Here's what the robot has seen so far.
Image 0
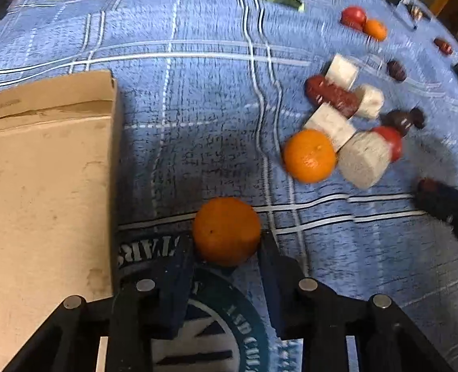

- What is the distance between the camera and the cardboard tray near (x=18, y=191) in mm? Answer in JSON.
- {"result_mm": 123}
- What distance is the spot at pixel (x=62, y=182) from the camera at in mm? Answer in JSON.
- {"result_mm": 132}
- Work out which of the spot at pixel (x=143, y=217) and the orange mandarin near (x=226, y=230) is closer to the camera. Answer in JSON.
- {"result": "orange mandarin near (x=226, y=230)"}
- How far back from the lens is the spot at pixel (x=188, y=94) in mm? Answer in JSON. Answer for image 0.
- {"result_mm": 168}
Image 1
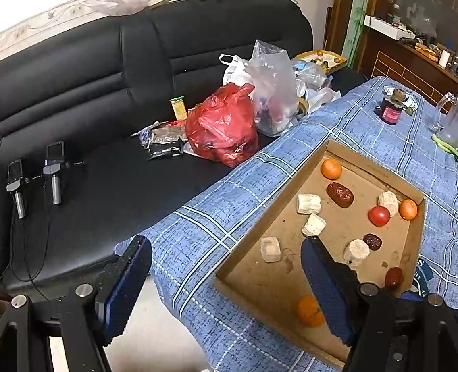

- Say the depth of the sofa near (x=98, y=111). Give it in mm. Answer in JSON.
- {"result_mm": 849}
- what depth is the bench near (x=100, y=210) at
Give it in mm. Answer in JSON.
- {"result_mm": 720}
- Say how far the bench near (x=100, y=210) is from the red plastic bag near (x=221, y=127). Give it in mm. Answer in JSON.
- {"result_mm": 471}
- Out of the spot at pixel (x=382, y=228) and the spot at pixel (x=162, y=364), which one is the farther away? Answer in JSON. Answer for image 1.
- {"result": "spot at pixel (x=162, y=364)"}
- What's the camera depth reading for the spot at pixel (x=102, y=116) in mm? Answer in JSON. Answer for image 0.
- {"result_mm": 151}
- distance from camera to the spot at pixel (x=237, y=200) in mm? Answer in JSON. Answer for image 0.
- {"result_mm": 123}
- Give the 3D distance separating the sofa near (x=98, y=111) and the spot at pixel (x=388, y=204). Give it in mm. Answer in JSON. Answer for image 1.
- {"result_mm": 974}
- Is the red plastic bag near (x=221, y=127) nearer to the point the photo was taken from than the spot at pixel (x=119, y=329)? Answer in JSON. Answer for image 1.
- {"result": false}
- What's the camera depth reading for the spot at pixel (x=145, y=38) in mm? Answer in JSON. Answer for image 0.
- {"result_mm": 185}
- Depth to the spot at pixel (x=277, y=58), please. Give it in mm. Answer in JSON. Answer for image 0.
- {"result_mm": 194}
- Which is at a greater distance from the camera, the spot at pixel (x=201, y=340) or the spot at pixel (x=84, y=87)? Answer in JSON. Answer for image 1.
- {"result": "spot at pixel (x=84, y=87)"}
